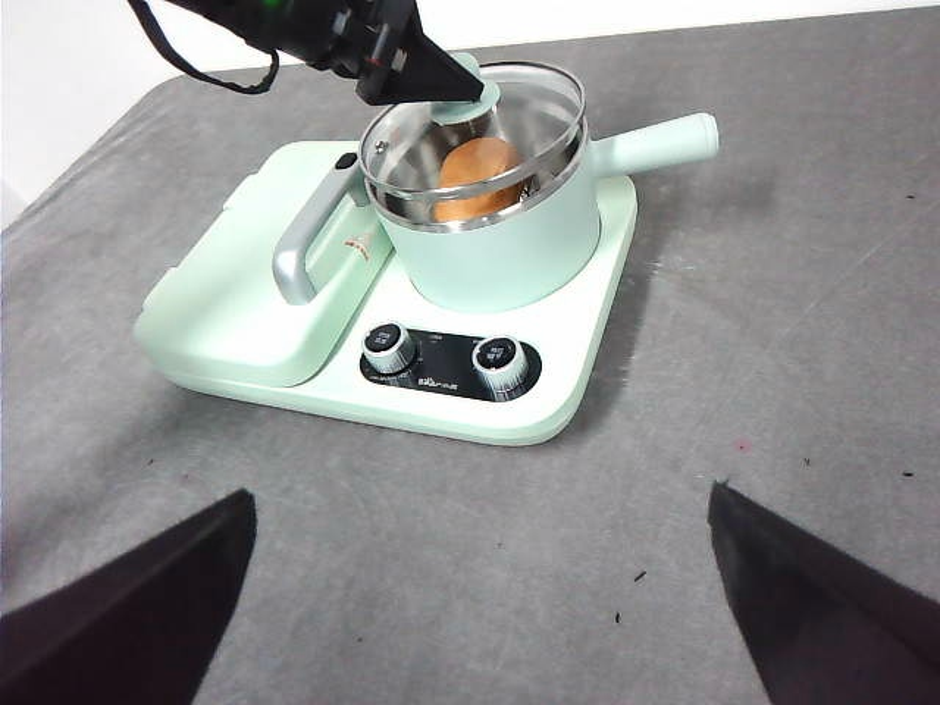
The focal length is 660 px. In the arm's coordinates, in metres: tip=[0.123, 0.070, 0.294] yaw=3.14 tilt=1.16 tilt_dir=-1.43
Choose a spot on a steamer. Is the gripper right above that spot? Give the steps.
Steamer: pixel (500, 250)
Spot straight below the gripper: below the picture
Gap right in the picture ≈ -0.037 m
Gap up in the picture ≈ 0.278 m
Picture right, in the arm's axes = (cos(yaw), sin(yaw)) = (cos(3.14), sin(3.14)) = (-1.000, 0.002)
Picture up, in the arm's axes = (-sin(yaw), cos(yaw)) = (-0.002, -1.000)
Move = gap right * picture right + gap up * picture up = -0.037 * (-1.000, 0.002) + 0.278 * (-0.002, -1.000) = (0.036, -0.278) m
Goal = tip + move = (0.123, 0.070) + (0.036, -0.278) = (0.159, -0.208) m
Distance to move = sqrt(0.036^2 + (-0.278)^2) = 0.280 m
Lined up (within 0.02 m)? 0.280 >= 0.02, so no
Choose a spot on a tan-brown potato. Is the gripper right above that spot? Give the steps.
Tan-brown potato: pixel (478, 175)
Spot straight below the gripper: below the picture
Gap right in the picture ≈ -0.042 m
Gap up in the picture ≈ 0.316 m
Picture right, in the arm's axes = (cos(yaw), sin(yaw)) = (cos(3.14), sin(3.14)) = (-1.000, 0.002)
Picture up, in the arm's axes = (-sin(yaw), cos(yaw)) = (-0.002, -1.000)
Move = gap right * picture right + gap up * picture up = -0.042 * (-1.000, 0.002) + 0.316 * (-0.002, -1.000) = (0.041, -0.316) m
Goal = tip + move = (0.123, 0.070) + (0.041, -0.316) = (0.164, -0.246) m
Distance to move = sqrt(0.041^2 + (-0.316)^2) = 0.319 m
Lined up (within 0.02 m)? 0.319 >= 0.02, so no
